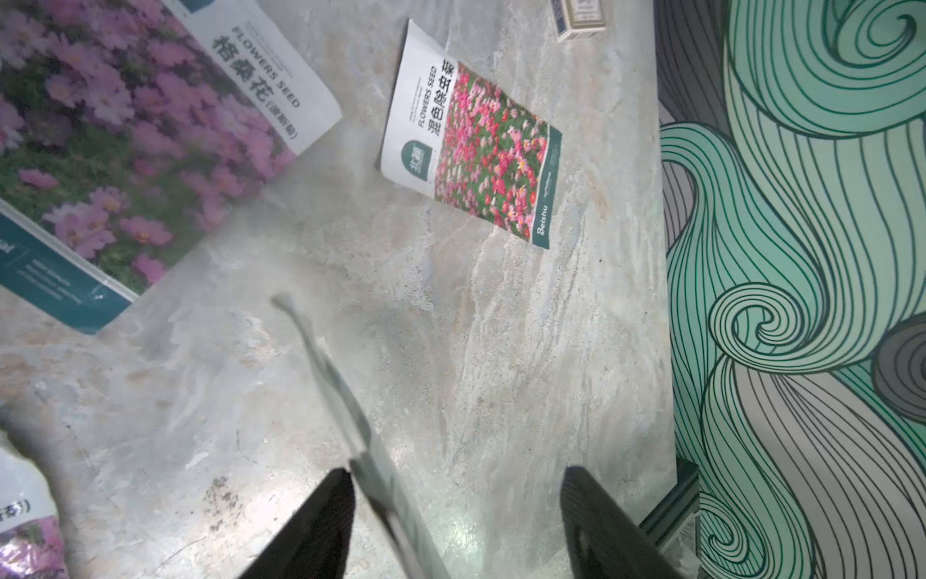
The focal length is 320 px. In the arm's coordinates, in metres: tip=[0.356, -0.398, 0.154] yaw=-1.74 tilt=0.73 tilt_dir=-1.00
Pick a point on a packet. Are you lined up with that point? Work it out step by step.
Packet: pixel (470, 149)
Where the gripper would land if lowered straight down: (339, 378)
Error right in the picture: about 0.101 m
Error up in the picture: about 0.159 m
Picture right, in the arm's axes = (cos(yaw), sin(yaw)) = (cos(-1.74), sin(-1.74)) = (-0.168, -0.986)
Picture up, in the arm's axes = (-sin(yaw), cos(yaw)) = (0.986, -0.168)
Move = error right * picture right + error up * picture up = 0.101 * (-0.168, -0.986) + 0.159 * (0.986, -0.168) = (0.140, -0.126) m
Target = tip + move = (0.356, -0.398) + (0.140, -0.126) = (0.496, -0.524) m
Distance to move = sqrt(0.140^2 + (-0.126)^2) = 0.188 m
Lined up (within 0.02 m)? 0.188 >= 0.02, so no
